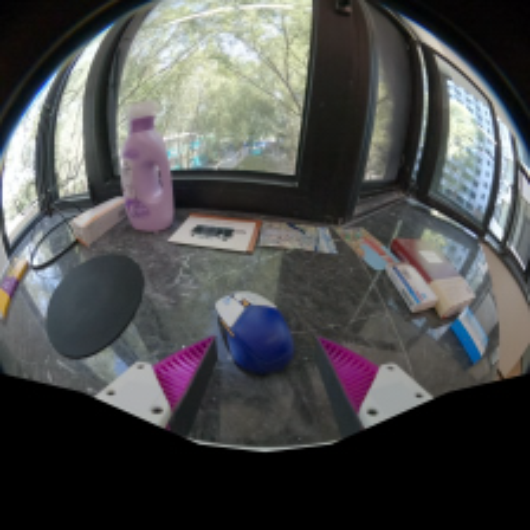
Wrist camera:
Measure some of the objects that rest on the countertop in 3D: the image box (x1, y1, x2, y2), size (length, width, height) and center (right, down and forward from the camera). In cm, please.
blue computer mouse: [215, 291, 293, 374], [10.1, 5.9, 4.2], [-1.5, 6.9, 21.1] cm

